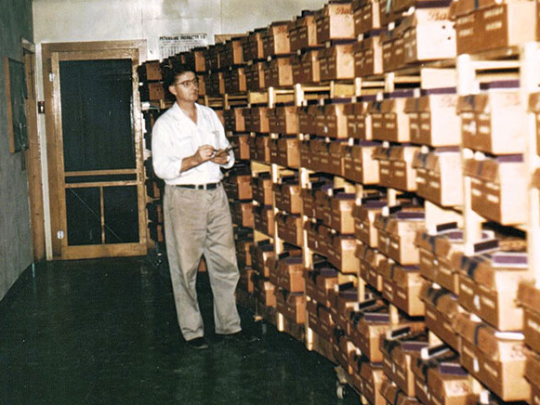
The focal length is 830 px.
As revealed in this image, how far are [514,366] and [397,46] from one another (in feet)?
4.50

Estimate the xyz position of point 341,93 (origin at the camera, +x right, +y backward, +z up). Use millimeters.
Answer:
(372, -4292, 568)

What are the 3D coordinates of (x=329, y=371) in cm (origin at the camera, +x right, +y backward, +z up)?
(32, -441, -90)

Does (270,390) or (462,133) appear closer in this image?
(462,133)

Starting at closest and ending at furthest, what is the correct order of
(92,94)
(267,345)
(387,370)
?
(387,370) → (267,345) → (92,94)

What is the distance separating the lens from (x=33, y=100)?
8343 millimetres

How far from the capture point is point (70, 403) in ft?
13.5

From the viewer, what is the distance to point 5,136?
667 centimetres

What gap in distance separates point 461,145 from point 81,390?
256 centimetres

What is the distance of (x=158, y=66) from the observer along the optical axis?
7298mm

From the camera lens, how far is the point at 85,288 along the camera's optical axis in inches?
279

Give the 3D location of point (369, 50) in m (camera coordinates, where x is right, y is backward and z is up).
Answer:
(0.43, -3.58, 0.66)

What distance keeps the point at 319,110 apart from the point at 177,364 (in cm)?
165

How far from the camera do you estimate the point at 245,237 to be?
5851 mm

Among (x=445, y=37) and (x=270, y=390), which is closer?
(x=445, y=37)

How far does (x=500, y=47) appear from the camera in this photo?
2.33m

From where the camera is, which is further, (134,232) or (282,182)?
(134,232)

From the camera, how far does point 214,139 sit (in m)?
5.13

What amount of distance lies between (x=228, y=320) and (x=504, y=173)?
120 inches

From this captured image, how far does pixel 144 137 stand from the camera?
28.2 feet

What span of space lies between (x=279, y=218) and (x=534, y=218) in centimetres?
287

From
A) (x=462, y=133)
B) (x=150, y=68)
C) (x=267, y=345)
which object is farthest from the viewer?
(x=150, y=68)

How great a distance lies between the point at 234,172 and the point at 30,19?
3.66 metres
